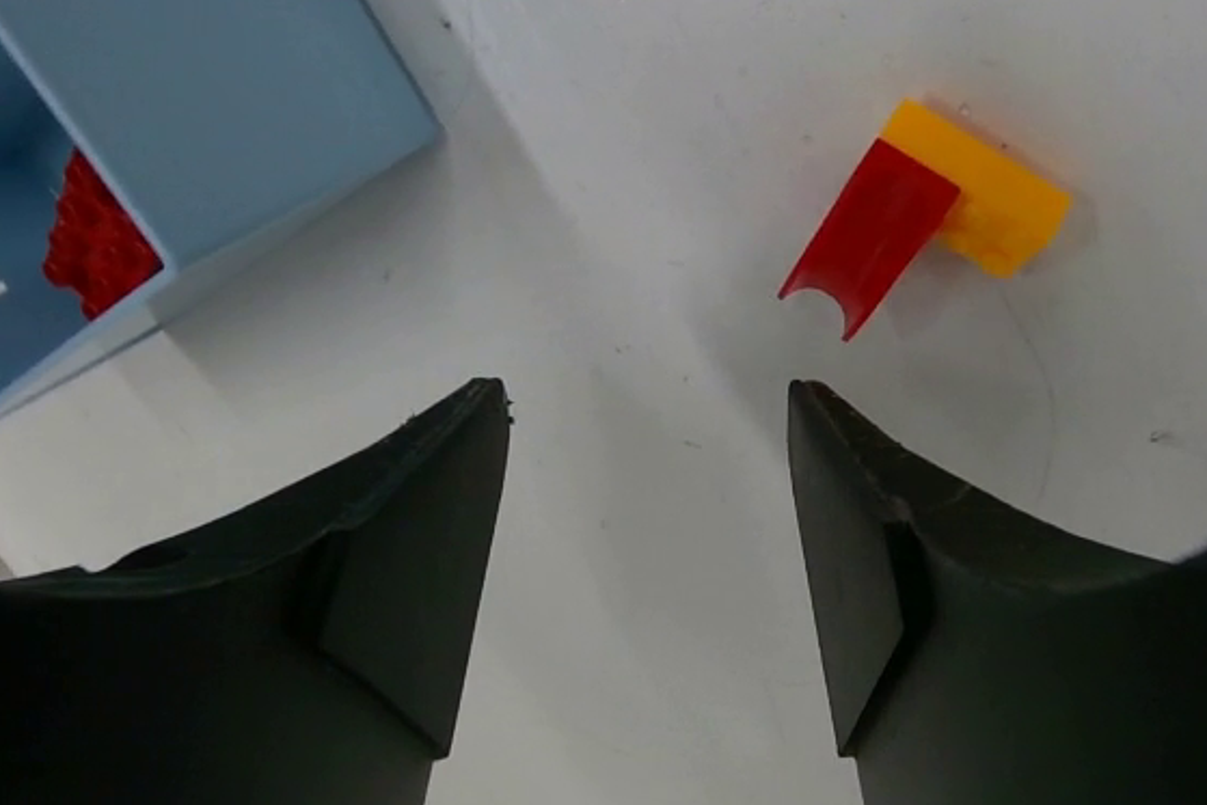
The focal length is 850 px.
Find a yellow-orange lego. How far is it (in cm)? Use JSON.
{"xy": [1009, 210], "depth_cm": 13.2}
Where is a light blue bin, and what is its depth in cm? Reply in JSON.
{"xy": [175, 26], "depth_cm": 14.6}
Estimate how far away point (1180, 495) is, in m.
0.157
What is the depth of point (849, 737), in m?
0.101
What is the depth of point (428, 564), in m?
0.105
